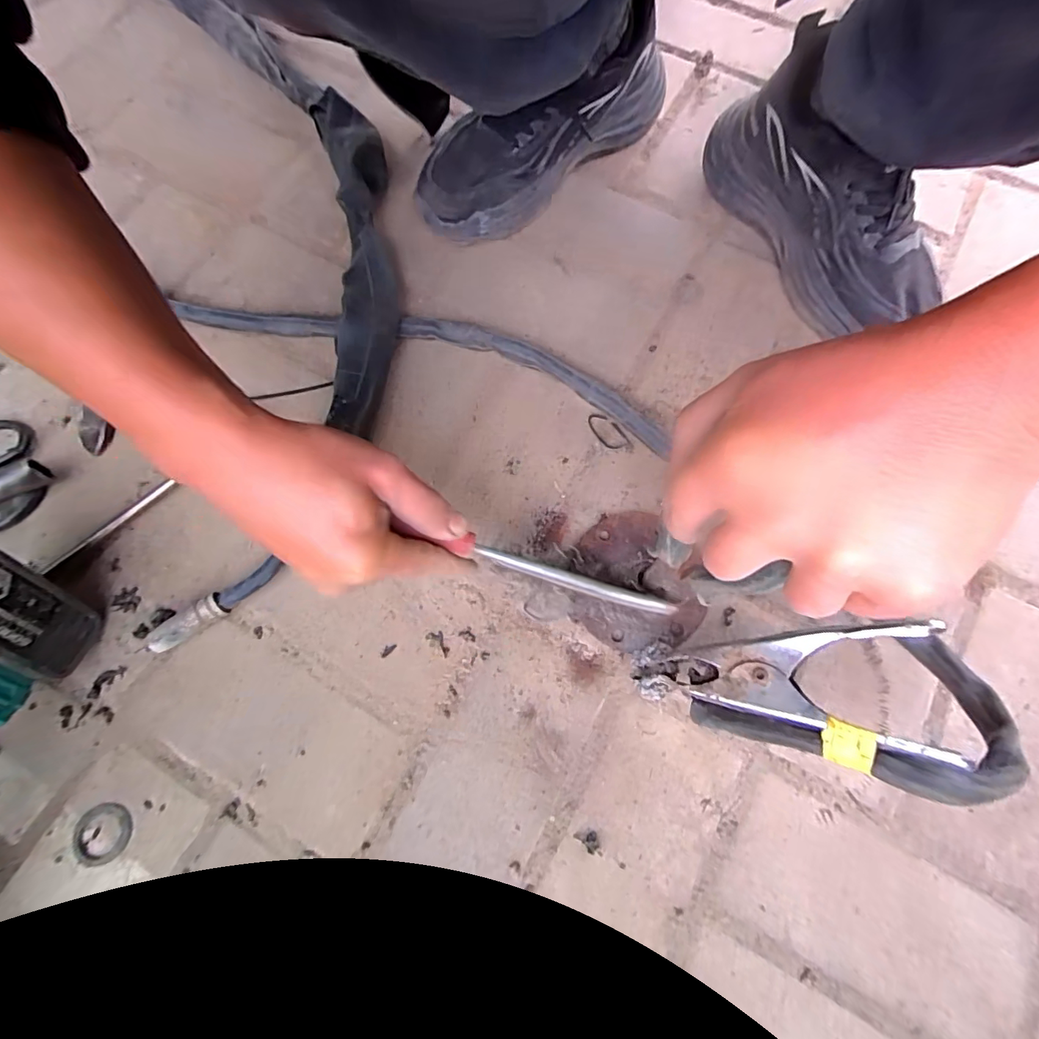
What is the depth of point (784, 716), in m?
0.25
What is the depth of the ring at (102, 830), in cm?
31.4
